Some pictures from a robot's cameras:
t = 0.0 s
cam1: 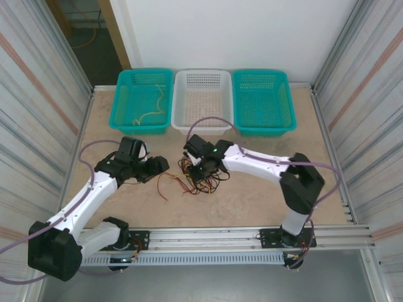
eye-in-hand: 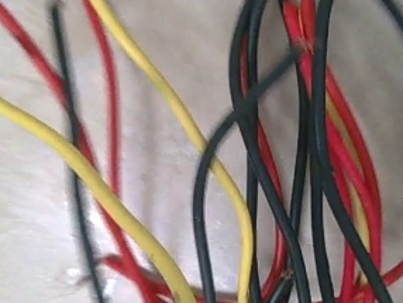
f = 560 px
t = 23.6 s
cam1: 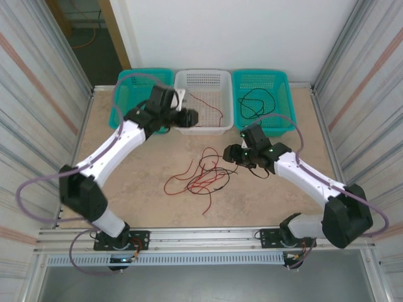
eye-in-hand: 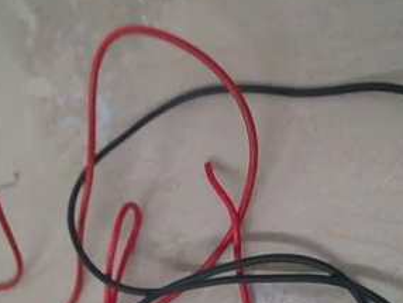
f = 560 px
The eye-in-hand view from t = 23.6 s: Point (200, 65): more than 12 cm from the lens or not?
Yes.
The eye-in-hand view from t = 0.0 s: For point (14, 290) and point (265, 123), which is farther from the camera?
Point (14, 290).
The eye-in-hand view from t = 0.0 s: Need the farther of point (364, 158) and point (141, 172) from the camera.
Point (141, 172).
